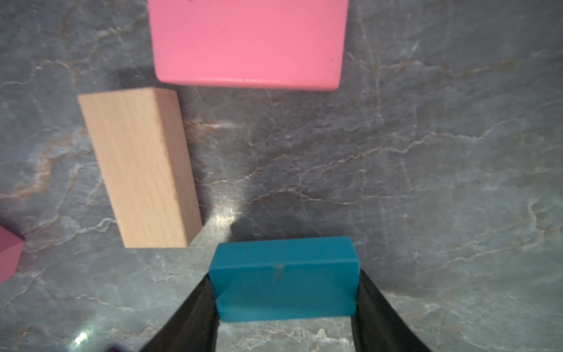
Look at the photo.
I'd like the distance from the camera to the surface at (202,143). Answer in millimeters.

around 85 mm

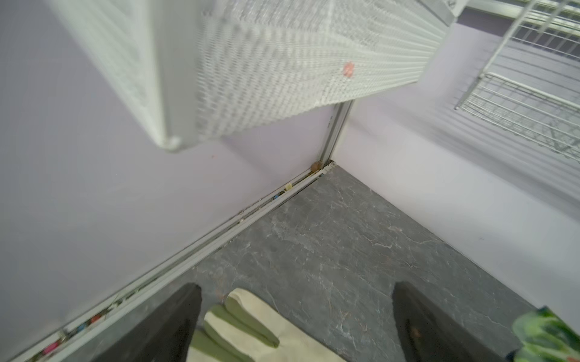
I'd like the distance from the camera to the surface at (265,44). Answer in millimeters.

around 66 mm

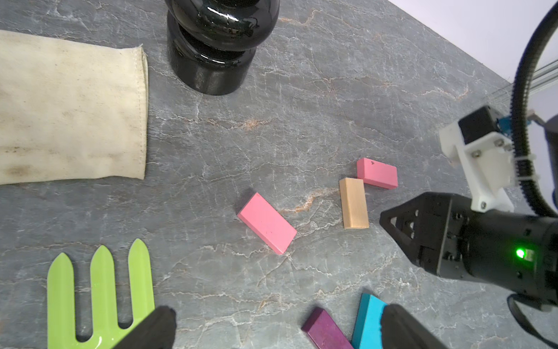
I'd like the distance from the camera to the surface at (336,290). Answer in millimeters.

around 274 mm

